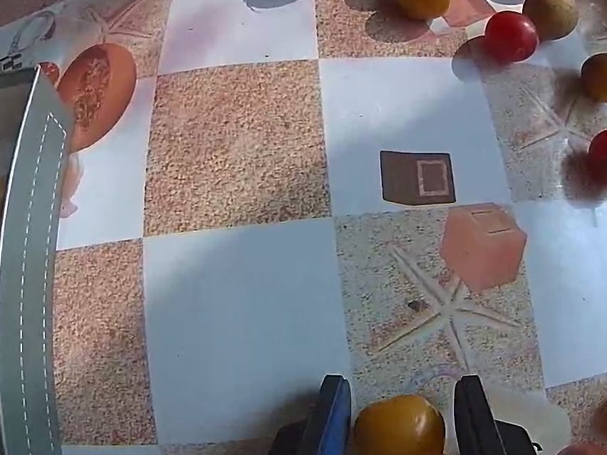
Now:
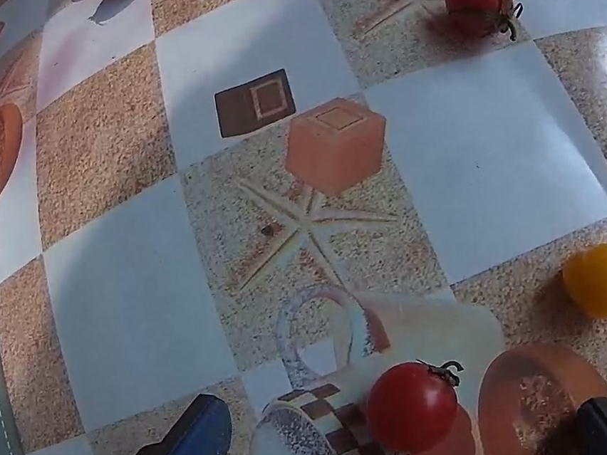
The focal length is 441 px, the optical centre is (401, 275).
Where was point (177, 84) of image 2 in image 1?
[340, 121]
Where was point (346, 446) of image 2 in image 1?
out of view
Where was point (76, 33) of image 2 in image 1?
[220, 6]
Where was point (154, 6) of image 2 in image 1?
[319, 20]
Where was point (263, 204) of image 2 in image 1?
[414, 280]
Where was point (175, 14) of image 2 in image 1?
[343, 42]
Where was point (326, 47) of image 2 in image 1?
[488, 148]
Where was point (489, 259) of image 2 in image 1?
[575, 374]
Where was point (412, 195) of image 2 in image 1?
[534, 309]
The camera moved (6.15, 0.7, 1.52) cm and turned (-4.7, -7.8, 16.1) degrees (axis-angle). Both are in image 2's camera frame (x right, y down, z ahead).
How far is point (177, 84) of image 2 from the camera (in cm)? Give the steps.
In image 1: (340, 121)
Lens distortion: too large to triangulate
Depth ≈ 13.0 cm
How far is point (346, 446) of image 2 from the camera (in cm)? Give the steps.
In image 1: out of view, so can't triangulate
Depth ≈ 11.2 cm
